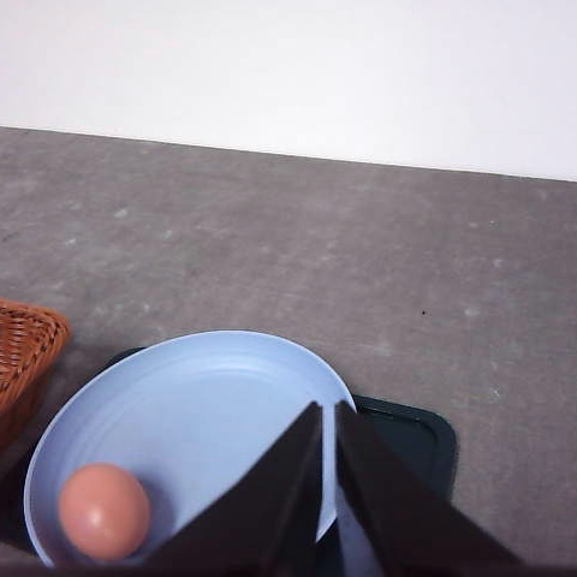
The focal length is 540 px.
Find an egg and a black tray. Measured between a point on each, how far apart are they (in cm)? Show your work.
Egg: at (103, 507), depth: about 28.5 cm
Black tray: at (418, 435), depth: about 36.8 cm
Offset across the image: about 17.9 cm
Depth offset = 36.8 - 28.5 = 8.3 cm
Straight-line distance = sqrt(offset across the image^2 + depth offset^2) = sqrt(17.9^2 + 8.3^2) = 19.7 cm
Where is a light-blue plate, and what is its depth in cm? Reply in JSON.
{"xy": [184, 414], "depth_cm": 38.4}
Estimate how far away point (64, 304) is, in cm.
50.5
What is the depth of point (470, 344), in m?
0.443
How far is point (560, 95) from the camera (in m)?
0.616
